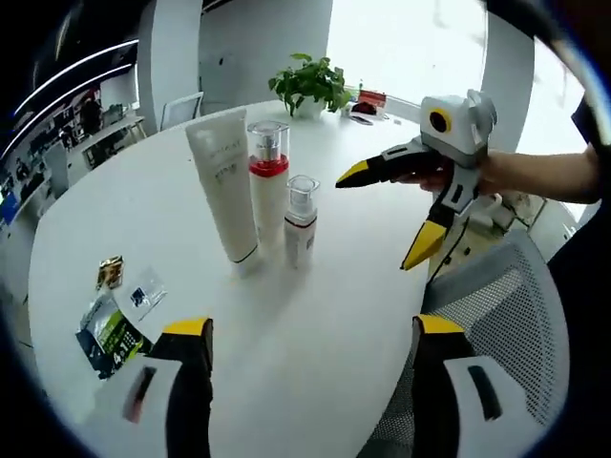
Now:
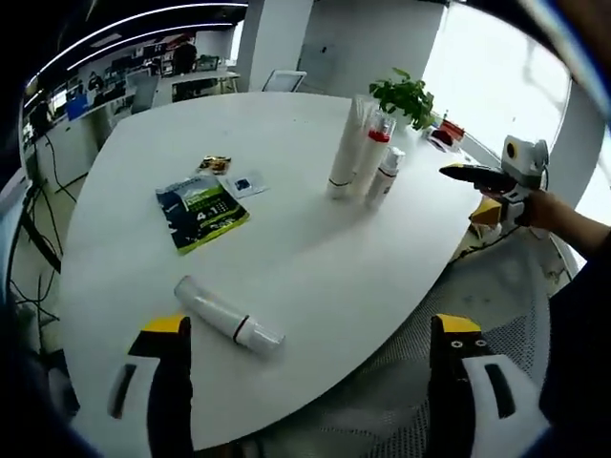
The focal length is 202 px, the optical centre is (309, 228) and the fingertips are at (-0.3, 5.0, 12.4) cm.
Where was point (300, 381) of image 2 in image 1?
out of view
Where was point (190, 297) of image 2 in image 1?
out of view
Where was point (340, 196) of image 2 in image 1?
[254, 265]
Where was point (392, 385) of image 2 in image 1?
out of view
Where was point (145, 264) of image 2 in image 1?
out of view
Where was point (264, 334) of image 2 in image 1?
out of view
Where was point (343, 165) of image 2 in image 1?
[232, 235]
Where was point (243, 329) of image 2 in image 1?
out of view
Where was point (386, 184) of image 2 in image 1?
[305, 237]
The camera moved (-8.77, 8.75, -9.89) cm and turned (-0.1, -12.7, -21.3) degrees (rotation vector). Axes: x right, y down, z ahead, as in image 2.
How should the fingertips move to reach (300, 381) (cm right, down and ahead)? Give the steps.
In image 1: out of view, so can't triangulate
Estimated depth: about 15.8 cm
Right of the camera: about -0.9 cm
Down from the camera: about 15.2 cm
Offset = (right, down, depth) - fingertips = (-0.9, 15.2, 15.8) - (-0.3, 5.0, 12.4) = (-0.6, 10.2, 3.4) cm
Between the fingers? no
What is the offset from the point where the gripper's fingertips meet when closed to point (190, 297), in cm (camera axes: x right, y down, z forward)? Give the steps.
In image 1: out of view, so can't triangulate
Estimated depth: about 17.1 cm
Right of the camera: about -12.2 cm
Down from the camera: about 7.1 cm
Offset = (right, down, depth) - fingertips = (-12.2, 7.1, 17.1) - (-0.3, 5.0, 12.4) = (-11.9, 2.1, 4.7) cm
Between the fingers? no
